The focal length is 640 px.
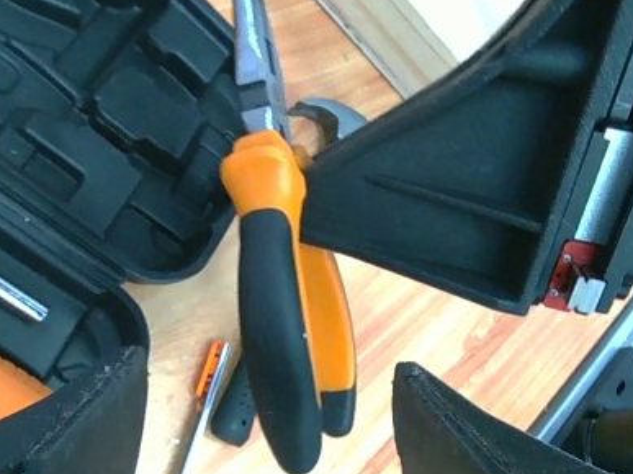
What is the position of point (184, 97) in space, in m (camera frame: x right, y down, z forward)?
(-0.068, -0.071, 0.330)

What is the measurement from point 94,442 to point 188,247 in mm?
214

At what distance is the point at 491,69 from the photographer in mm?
161

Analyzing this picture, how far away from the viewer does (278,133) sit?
7.32 inches

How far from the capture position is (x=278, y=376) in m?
0.157

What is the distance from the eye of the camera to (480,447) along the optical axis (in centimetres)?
9.0

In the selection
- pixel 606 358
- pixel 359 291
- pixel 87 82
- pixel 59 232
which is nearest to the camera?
pixel 59 232

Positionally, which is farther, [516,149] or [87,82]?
[87,82]

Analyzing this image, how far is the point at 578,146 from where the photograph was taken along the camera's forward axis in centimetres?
15.7

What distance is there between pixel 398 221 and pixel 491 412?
0.285m

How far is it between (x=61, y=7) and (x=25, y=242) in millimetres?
120

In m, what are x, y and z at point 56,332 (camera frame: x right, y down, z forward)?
(-0.110, 0.040, 0.261)

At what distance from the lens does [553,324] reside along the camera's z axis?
0.489m

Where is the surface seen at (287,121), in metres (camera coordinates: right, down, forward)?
(-0.009, -0.035, 0.198)

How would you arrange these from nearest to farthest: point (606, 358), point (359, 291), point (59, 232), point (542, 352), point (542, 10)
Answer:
point (542, 10)
point (59, 232)
point (359, 291)
point (542, 352)
point (606, 358)

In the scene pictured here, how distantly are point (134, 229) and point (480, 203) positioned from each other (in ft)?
0.606

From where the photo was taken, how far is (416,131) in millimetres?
177

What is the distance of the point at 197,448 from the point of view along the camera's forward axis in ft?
0.984

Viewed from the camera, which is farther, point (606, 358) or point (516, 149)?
point (606, 358)

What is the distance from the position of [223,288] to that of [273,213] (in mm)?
170

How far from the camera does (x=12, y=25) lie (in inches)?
11.59

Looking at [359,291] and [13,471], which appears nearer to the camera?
[13,471]

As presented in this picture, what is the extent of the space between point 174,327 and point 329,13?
0.241 metres
